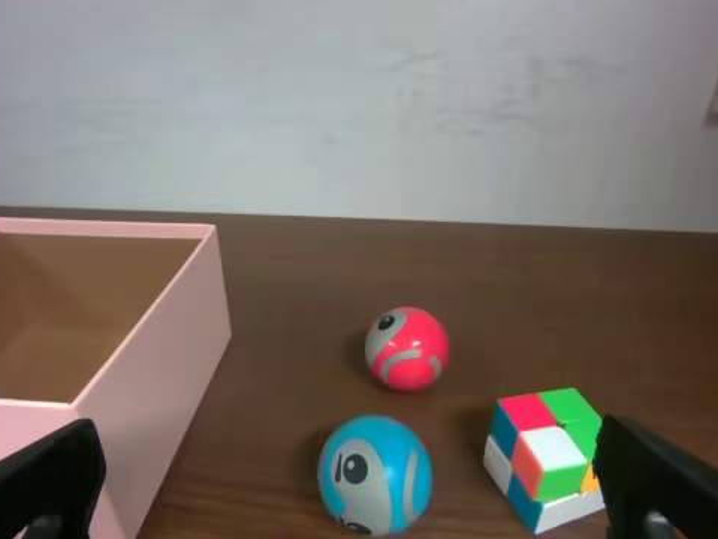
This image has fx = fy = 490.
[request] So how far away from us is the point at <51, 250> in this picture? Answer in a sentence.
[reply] From where the picture was taken, the point at <51, 250> is about 0.373 metres away.
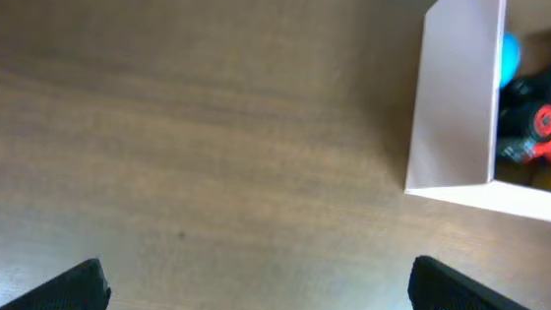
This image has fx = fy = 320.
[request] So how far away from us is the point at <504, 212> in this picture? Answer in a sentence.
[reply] From where the picture was taken, the point at <504, 212> is about 0.306 metres away.
